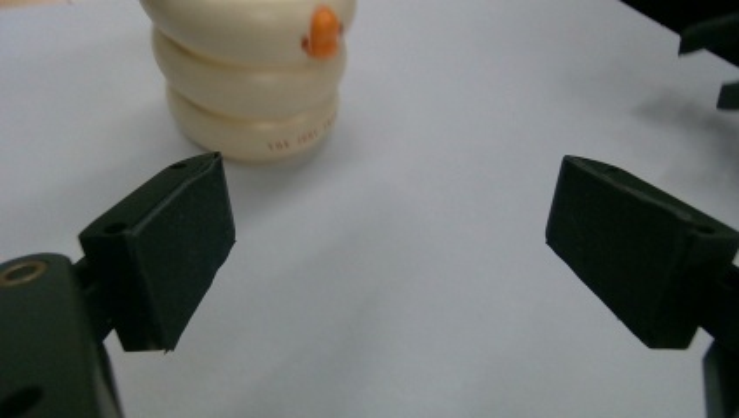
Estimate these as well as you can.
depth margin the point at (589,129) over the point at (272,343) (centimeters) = 15.3
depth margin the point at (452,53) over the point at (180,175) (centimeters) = 26.8
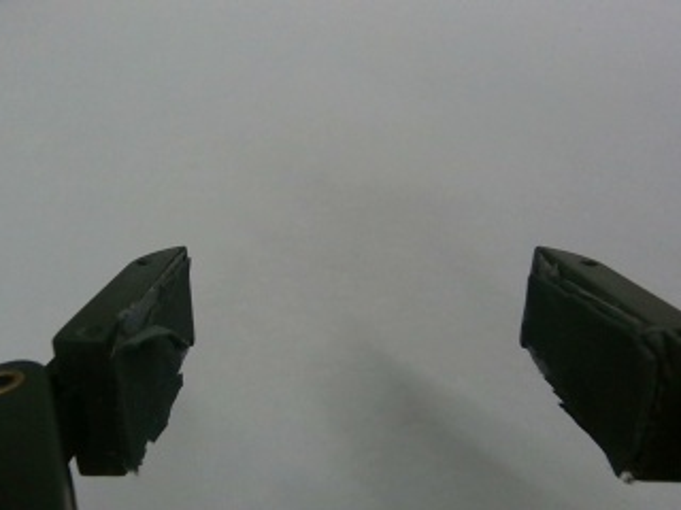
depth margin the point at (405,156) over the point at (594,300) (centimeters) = 11.2
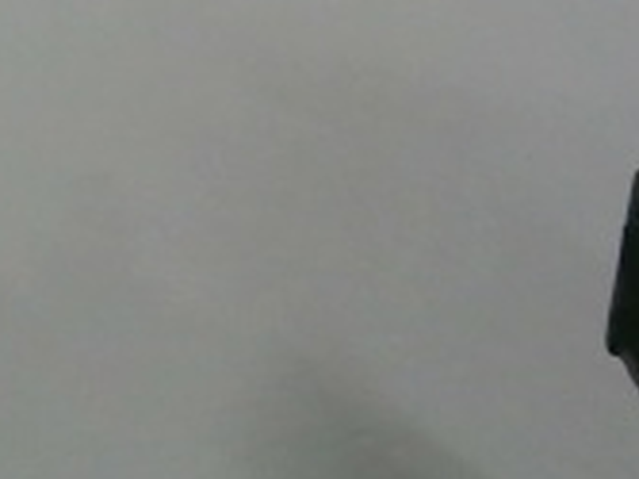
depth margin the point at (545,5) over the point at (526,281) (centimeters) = 3.9
